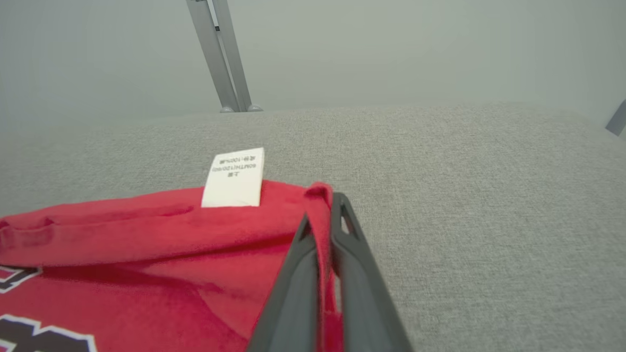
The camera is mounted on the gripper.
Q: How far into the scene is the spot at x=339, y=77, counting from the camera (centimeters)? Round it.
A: 60
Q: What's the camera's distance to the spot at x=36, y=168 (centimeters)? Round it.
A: 27
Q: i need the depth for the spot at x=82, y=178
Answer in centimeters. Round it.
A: 25
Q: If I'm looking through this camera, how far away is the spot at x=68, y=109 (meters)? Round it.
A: 0.68
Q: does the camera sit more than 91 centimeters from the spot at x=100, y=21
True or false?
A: false
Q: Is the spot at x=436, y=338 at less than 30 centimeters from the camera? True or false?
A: true
